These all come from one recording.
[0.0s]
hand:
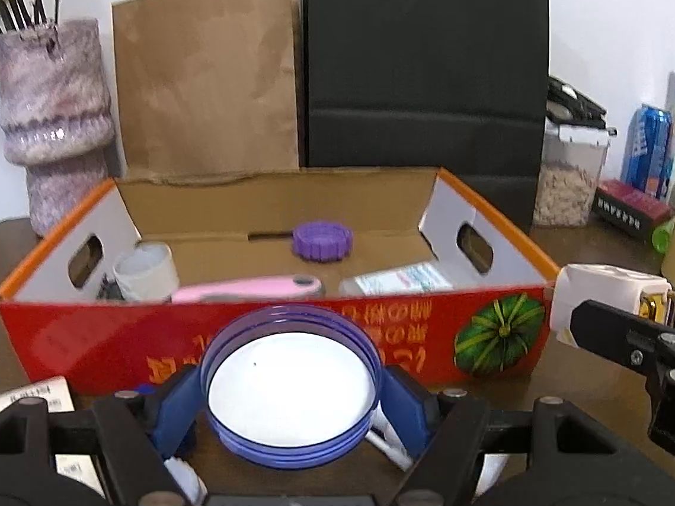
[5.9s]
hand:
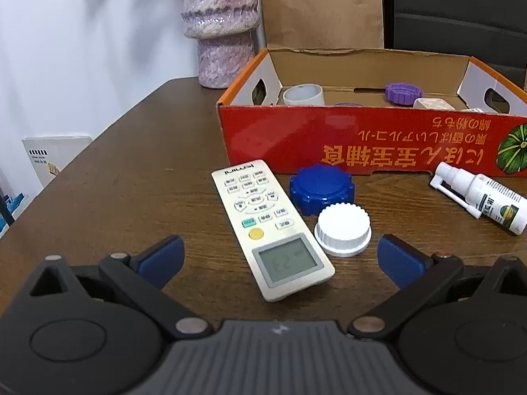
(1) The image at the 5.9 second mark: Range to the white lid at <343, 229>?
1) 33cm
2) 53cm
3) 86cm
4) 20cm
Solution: 4
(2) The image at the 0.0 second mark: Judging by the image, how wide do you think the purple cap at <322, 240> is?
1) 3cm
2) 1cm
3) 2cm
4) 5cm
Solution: 4
